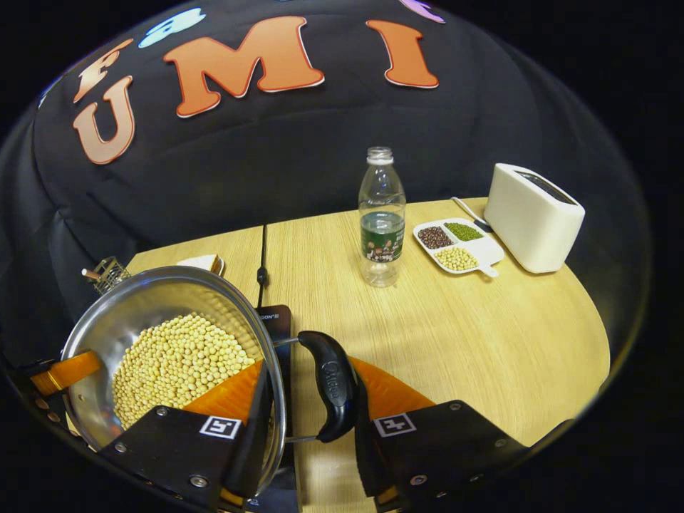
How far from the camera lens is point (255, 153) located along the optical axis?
47.2cm

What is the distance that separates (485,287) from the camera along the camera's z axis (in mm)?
331

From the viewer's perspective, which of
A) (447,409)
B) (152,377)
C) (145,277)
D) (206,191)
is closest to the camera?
(447,409)

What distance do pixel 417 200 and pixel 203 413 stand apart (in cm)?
72.8

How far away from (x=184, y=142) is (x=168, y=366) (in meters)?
0.540

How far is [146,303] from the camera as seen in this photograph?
19.4 centimetres

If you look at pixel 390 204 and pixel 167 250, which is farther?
pixel 167 250

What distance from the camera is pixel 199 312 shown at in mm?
207

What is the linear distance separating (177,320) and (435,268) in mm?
401

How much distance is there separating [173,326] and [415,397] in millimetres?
255

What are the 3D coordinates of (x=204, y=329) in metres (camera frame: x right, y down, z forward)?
(-0.141, 0.088, 0.197)

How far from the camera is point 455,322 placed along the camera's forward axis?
0.290m

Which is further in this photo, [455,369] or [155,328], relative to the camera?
[455,369]

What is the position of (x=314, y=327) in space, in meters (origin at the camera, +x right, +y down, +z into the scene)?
(-0.036, 0.113, 0.304)

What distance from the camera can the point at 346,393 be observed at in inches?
3.59

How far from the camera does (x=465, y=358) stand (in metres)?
0.241

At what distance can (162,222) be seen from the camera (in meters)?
0.512

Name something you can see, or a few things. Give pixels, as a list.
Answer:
- white toaster (533, 216)
- cable (261, 271)
- water bottle (382, 221)
